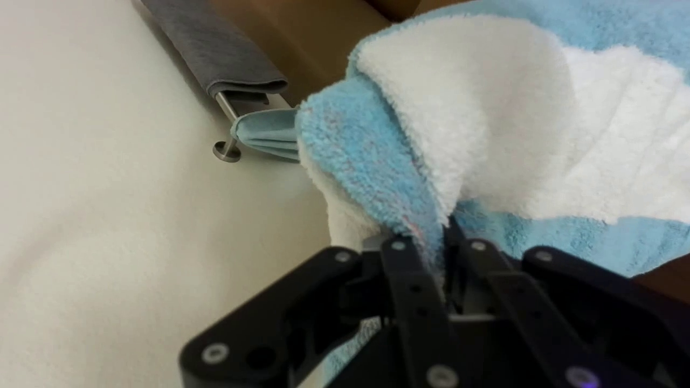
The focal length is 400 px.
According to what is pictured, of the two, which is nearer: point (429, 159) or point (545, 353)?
point (545, 353)

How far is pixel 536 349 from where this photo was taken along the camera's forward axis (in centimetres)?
7.7

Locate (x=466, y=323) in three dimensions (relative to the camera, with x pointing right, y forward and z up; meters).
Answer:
(0.029, 0.096, -0.031)

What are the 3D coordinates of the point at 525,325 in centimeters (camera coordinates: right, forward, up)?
(3.8, 8.5, -2.8)

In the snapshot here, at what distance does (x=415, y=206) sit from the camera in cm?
13.9

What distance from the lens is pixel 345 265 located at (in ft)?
0.383

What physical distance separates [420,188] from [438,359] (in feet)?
0.249

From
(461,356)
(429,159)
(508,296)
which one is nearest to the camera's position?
(461,356)

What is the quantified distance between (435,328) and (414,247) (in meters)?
0.049

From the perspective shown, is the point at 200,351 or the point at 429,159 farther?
the point at 429,159

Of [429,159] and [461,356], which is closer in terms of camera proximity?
[461,356]

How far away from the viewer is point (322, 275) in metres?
0.111

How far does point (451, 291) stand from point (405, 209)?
34 mm

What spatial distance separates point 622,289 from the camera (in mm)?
105

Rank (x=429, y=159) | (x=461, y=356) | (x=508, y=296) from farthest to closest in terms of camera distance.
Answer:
1. (x=429, y=159)
2. (x=508, y=296)
3. (x=461, y=356)

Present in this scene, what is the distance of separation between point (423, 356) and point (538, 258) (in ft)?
0.213

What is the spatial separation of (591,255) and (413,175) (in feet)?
0.325

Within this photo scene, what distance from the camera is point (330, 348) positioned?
0.116 m

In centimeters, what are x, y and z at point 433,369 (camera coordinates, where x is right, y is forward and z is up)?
(1.5, 7.1, -3.1)

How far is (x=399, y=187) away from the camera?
0.138 metres

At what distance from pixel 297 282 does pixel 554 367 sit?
2.50 inches

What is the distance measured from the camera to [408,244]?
0.431 feet

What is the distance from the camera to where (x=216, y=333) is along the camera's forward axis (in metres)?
0.090
